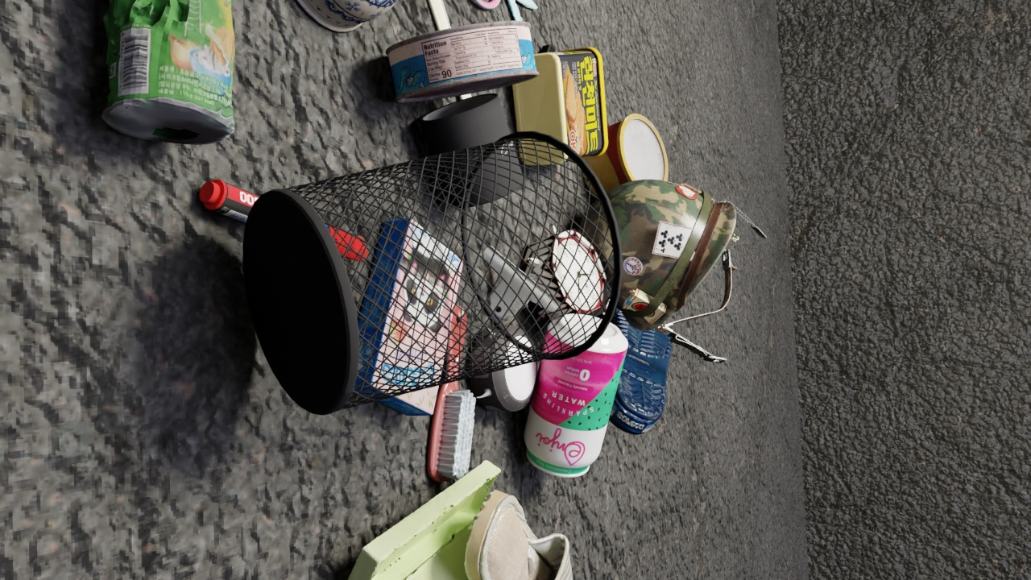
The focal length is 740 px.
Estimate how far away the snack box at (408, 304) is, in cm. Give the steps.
Opposite edges: (425, 230), (388, 406)
True size ≈ 15.7 cm
Apparent size = √((425 - 388)² + (406 - 230)²) = 180 px
Distance from the camera = focal length · true size / apparent size = 740 · 15.7 / 180 = 64.5 cm
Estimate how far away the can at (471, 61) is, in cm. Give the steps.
Opposite edges: (391, 75), (532, 47)
True size ≈ 12.8 cm
Apparent size = √((532 - 391)² + (75 - 47)²) = 144 px
Distance from the camera = focal length · true size / apparent size = 740 · 12.8 / 144 = 65.8 cm
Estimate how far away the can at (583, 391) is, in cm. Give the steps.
Opposite edges: (609, 323), (570, 477)
True size ≈ 17.5 cm
Apparent size = √((609 - 570)² + (477 - 323)²) = 159 px
Distance from the camera = focal length · true size / apparent size = 740 · 17.5 / 159 = 81.4 cm
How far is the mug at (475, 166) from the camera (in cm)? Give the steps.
Opposite edges: (455, 101), (483, 204)
True size ≈ 10.4 cm
Apparent size = √((483 - 455)² + (204 - 101)²) = 107 px
Distance from the camera = focal length · true size / apparent size = 740 · 10.4 / 107 = 71.9 cm
